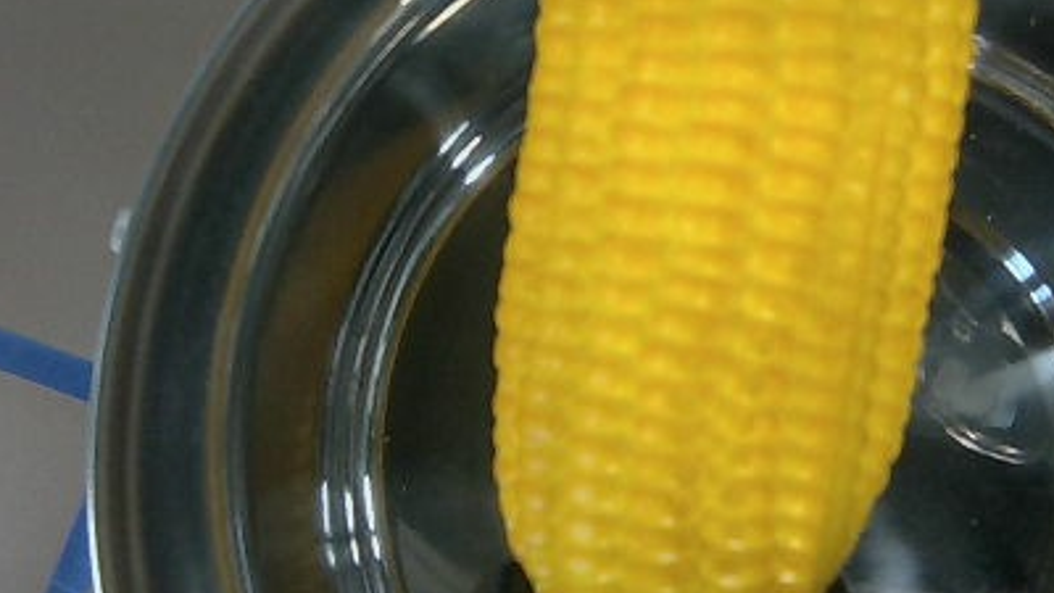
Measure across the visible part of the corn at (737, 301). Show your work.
Real size ≈ 4.8 cm
Endpoints: (505, 268), (922, 328)
Size in pixels = sqrt((922 - 505)^2 + (328 - 268)^2) = 421 px
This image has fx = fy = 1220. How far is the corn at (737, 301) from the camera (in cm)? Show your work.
Depth = focal length * real size / size in pixels = 1220 * 4.8 / 421 = 13.9 cm
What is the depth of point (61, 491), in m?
0.32
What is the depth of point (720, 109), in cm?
12.8
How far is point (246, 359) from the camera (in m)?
0.21
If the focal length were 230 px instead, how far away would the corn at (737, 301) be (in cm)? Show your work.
Depth = focal length * real size / size in pixels = 230 * 4.8 / 421 = 2.6 cm
